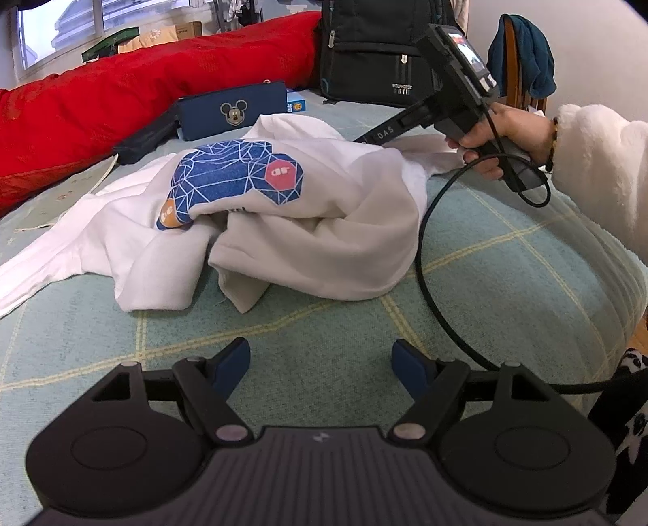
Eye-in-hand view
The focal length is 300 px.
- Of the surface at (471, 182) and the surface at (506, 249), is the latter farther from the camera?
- No.
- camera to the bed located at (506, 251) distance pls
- The depth is 22.4 cm.
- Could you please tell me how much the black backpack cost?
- I'm sorry, but the photo can't tell me what the backpack cost.
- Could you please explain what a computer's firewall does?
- A firewall monitors network traffic and blocks or allows it according to security rules.
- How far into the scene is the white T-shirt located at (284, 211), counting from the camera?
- 17.0 cm.
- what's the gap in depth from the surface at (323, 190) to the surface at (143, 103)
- Estimated 30.6 cm.
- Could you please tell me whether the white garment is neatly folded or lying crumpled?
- The white garment is lying crumpled rather than neatly folded.
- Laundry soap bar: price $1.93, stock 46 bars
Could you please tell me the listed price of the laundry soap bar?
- The laundry soap bar is listed at $1.93.
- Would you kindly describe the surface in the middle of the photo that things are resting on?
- They are resting on a soft, bed-like surface with a pale blue-green cover patterned with yellowish lines.
